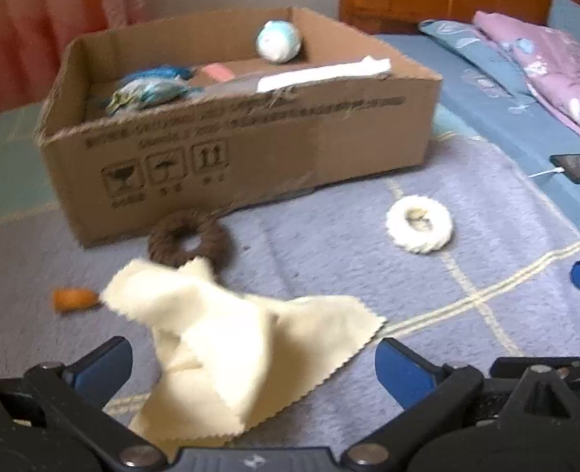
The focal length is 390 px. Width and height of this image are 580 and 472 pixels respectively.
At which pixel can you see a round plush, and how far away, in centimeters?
[279, 41], 37.3 centimeters

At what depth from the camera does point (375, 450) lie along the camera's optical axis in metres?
0.061

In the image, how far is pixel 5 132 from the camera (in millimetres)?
307

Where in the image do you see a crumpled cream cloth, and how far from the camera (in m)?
[227, 342], 0.125 m

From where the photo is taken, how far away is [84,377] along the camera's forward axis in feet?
0.294

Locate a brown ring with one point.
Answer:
(188, 238)

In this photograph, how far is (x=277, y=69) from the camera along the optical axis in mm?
391

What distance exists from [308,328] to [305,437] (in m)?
0.047

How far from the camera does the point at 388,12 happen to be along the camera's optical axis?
0.967 metres

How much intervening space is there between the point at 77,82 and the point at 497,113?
0.763 m

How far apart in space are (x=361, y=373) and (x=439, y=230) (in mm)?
107

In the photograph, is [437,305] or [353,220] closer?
[437,305]

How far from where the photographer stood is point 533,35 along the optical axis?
0.803m

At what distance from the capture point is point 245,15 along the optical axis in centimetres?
38.0

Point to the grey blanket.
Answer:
[467, 316]

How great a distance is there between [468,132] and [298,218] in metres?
0.231

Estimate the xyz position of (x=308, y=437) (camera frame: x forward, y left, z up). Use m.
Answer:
(0.143, -0.009, -0.082)

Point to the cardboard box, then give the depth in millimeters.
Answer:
[238,144], 207 millimeters

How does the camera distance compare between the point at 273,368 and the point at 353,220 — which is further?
the point at 353,220

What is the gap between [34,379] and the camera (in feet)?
0.233

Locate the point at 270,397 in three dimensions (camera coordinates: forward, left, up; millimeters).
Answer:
(150, 7, -66)

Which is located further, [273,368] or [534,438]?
[273,368]
